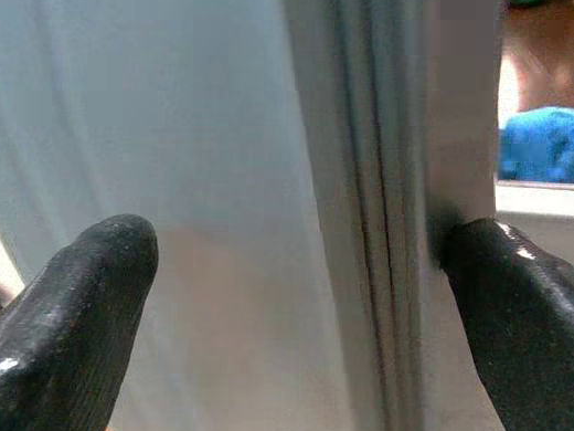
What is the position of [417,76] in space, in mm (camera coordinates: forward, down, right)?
(76, -24, 22)

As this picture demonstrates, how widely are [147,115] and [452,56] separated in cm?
6.4

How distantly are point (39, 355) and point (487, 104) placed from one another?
8.8 cm

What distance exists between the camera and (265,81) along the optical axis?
8.4 centimetres

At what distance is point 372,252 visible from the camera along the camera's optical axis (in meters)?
0.095

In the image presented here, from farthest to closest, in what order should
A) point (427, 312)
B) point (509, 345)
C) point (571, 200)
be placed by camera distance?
1. point (571, 200)
2. point (427, 312)
3. point (509, 345)

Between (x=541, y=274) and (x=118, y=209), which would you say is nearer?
(x=541, y=274)

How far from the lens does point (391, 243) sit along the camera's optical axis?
0.093m

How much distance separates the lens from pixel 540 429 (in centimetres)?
7.0

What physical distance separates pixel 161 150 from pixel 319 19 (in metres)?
0.048

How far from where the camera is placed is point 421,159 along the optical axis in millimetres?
83

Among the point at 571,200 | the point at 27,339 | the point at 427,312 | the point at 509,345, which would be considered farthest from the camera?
the point at 571,200

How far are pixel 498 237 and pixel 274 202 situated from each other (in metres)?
0.045

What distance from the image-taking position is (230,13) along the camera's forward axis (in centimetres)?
7.9

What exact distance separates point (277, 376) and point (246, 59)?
8.8 cm

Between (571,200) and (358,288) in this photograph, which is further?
(571,200)

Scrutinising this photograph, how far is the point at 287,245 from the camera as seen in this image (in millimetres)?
102

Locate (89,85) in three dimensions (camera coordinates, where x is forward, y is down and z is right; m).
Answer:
(0.102, -0.031, -0.047)

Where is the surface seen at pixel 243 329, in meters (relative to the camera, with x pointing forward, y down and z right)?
(0.121, 0.031, -0.012)

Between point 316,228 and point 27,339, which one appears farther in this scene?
point 316,228

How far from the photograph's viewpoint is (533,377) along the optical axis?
7.0cm

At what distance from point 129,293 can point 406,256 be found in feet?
0.182

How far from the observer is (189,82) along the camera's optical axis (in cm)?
9.0
